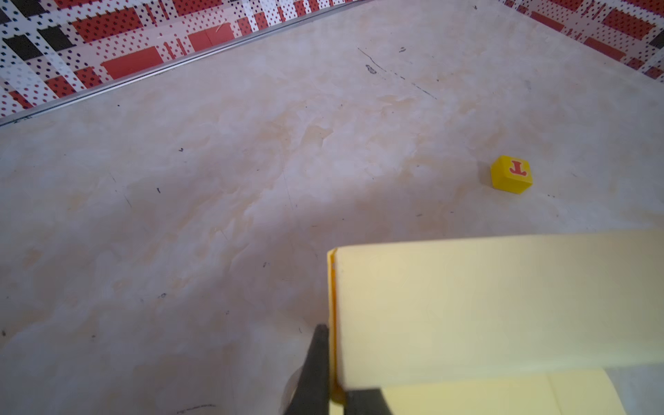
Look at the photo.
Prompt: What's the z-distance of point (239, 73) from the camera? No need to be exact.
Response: About 0.31 m.

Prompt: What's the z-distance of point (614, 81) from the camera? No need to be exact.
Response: About 0.37 m.

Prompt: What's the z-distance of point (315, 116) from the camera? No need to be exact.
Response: About 0.28 m.

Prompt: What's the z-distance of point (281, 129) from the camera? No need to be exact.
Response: About 0.27 m.

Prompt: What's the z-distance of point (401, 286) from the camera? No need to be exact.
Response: About 0.08 m.

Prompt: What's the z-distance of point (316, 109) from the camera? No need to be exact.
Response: About 0.29 m.

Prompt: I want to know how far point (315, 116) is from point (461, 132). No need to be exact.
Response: ~0.18 m

